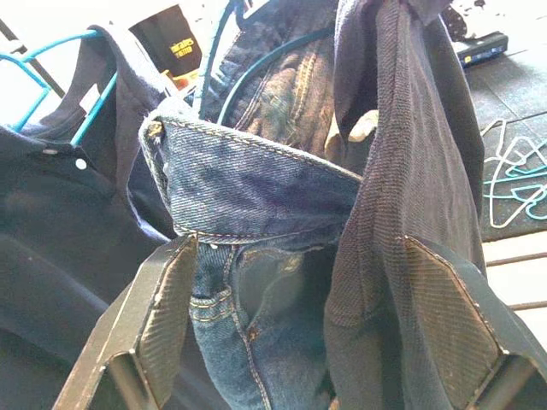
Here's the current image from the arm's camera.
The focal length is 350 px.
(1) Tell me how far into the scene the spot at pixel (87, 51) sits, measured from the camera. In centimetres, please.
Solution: Approx. 34.6 centimetres.
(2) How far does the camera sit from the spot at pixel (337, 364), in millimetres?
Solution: Approx. 124 millimetres.
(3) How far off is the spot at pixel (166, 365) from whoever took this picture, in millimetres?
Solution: Approx. 77 millimetres.
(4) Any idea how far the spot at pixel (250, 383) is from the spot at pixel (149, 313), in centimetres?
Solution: Approx. 10.8 centimetres.
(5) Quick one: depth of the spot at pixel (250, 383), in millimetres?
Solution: Approx. 161 millimetres.
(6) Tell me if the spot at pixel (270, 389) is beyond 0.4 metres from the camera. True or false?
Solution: False.
